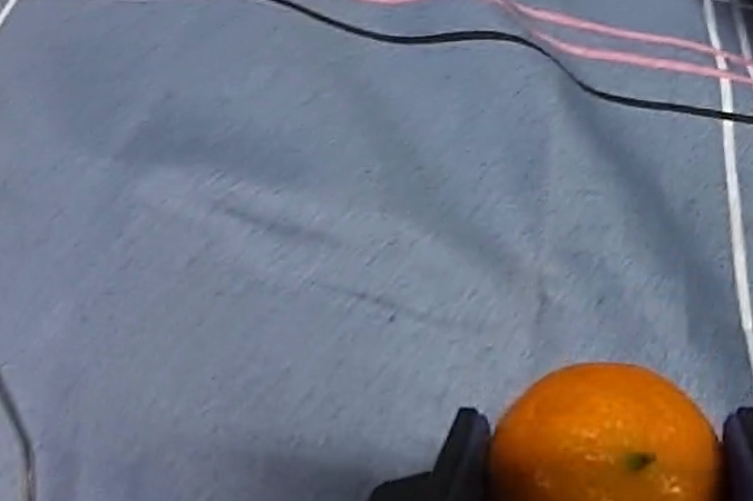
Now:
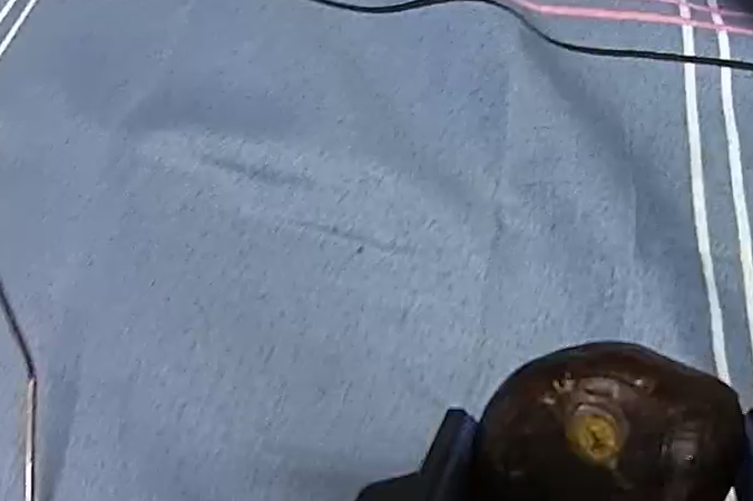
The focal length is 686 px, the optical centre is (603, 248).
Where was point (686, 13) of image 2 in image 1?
[722, 64]
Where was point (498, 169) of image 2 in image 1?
[539, 234]
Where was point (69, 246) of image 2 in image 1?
[60, 296]
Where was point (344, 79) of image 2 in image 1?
[368, 120]
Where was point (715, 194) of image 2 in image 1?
out of view
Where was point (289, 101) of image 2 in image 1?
[306, 142]
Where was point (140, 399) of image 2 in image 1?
[153, 481]
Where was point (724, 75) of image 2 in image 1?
out of view
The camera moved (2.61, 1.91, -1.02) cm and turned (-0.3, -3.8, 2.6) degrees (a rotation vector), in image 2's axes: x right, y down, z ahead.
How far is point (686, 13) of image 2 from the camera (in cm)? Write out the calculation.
In image 1: (722, 64)
Lens distortion: too large to triangulate
Depth ≈ 25.5 cm
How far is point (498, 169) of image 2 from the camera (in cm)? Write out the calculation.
In image 1: (539, 234)
Lens distortion: small
With the camera's turn undone = (539, 234) rotated by (0.3, 3.8, -2.6) degrees = (584, 232)
Disparity in x = 584 - 498 = 86 px
Pixels from centre = 584 - 603 = -19 px
Depth = (focal length × move right - pixels from centre × move ahead) / disparity = (686 × 2.61 - (-19) × (-1.02)) / 86 = (1790.46 - 19.38) / 86 = 1771.08 / 86 = 20.6 cm
